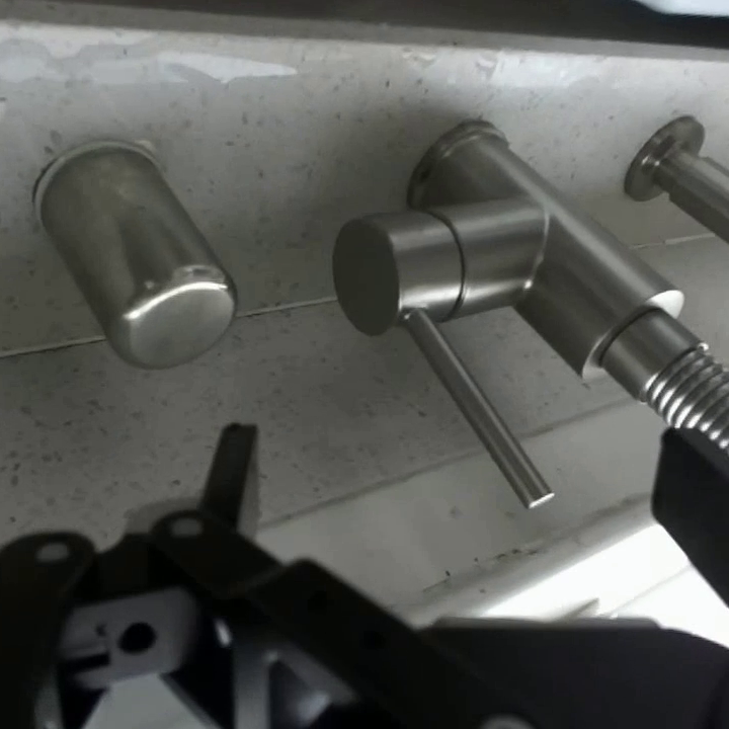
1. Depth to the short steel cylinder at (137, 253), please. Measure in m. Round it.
approximately 0.22 m
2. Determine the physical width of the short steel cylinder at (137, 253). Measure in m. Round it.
approximately 0.04 m
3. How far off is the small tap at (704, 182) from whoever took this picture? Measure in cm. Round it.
approximately 40 cm
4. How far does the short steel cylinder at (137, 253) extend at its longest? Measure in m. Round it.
approximately 0.08 m
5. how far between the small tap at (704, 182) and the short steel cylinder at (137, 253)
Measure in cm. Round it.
approximately 33 cm
